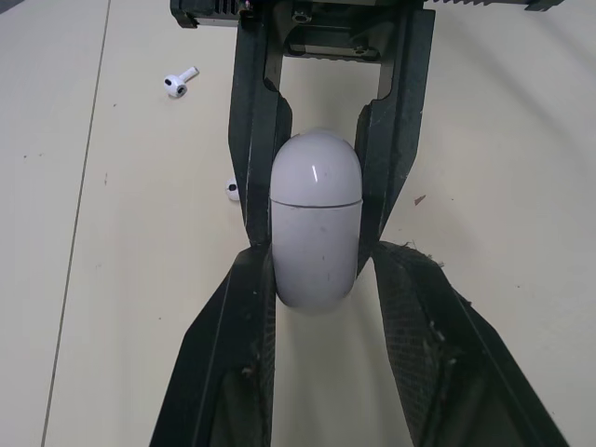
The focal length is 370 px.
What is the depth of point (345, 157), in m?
0.086
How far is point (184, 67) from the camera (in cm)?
30.7
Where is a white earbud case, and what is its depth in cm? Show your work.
Pixel: (316, 234)
Edges: (316, 131), (316, 308)
Span in pixels = 308 - 131 = 177 px
Real span ≈ 4.3 cm
Depth = focal length × real span / span in pixels = 370 × 4.3 / 177 = 9.0 cm
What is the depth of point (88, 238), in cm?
25.5
